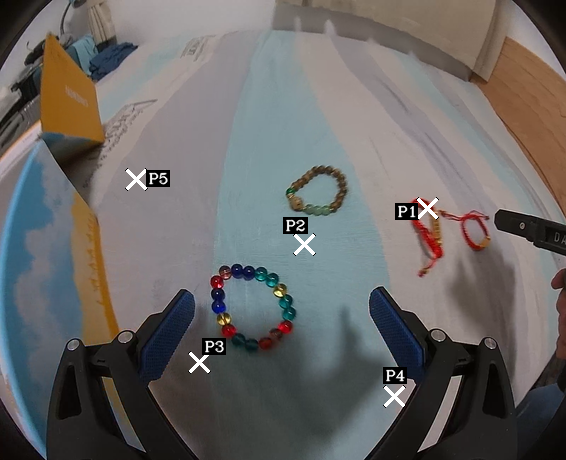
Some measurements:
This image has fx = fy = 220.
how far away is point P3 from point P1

The vector from point P1 to point P3 has a length of 26.6 cm.

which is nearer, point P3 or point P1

Of point P3 and point P1, nearest the camera position is point P3.

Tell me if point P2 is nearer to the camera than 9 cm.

No

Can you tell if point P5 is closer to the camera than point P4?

No

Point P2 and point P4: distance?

The real-world distance between point P2 and point P4 is approximately 15.3 cm.

